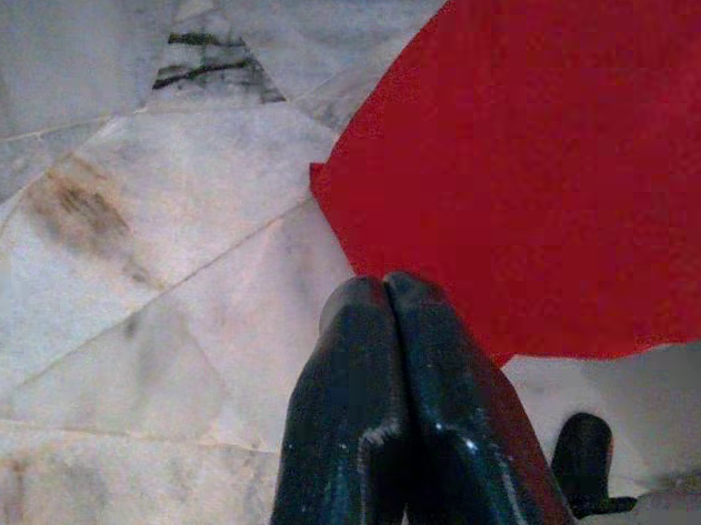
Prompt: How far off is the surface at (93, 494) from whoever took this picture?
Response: The surface at (93, 494) sits about 606 millimetres away.

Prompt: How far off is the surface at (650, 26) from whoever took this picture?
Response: The surface at (650, 26) sits about 268 millimetres away.

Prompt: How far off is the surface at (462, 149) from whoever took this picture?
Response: The surface at (462, 149) sits about 391 millimetres away.

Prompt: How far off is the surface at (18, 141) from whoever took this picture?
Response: The surface at (18, 141) sits about 687 millimetres away.

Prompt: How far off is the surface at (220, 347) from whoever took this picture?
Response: The surface at (220, 347) sits about 637 millimetres away.

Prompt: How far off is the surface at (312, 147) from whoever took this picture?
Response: The surface at (312, 147) sits about 683 millimetres away.

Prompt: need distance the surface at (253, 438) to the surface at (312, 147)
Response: Approximately 431 millimetres.

